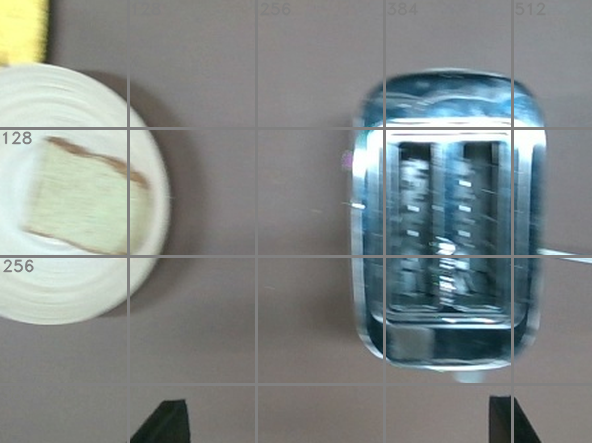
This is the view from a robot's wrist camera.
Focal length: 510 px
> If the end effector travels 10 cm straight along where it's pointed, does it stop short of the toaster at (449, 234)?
Yes
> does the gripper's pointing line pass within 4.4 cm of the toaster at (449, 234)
No
